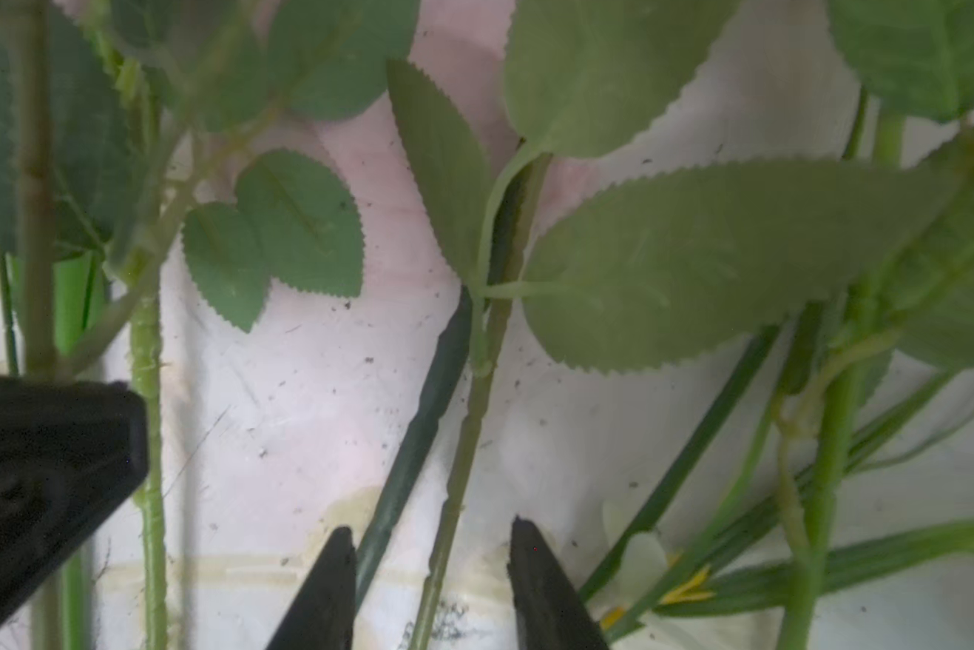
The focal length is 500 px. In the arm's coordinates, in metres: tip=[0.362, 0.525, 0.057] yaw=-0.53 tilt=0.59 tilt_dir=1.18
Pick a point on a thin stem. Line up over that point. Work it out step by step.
Thin stem: at (455, 506)
Where the gripper would land: (441, 500)
Gap right in the picture: about 0.004 m
Gap up in the picture: about -0.001 m
Picture right, in the arm's axes = (cos(yaw), sin(yaw)) = (cos(-0.53), sin(-0.53)) = (0.863, -0.506)
Picture up, in the arm's axes = (-sin(yaw), cos(yaw)) = (0.506, 0.863)
Move = gap right * picture right + gap up * picture up = 0.004 * (0.863, -0.506) + (-0.001) * (0.506, 0.863) = (0.003, -0.003) m
New position = tip + move = (0.362, 0.525) + (0.003, -0.003) = (0.365, 0.522) m
Distance to move = sqrt(0.003^2 + (-0.003)^2) = 0.004 m
Lined up to begin with (within 0.02 m)? 0.004 < 0.02, so yes
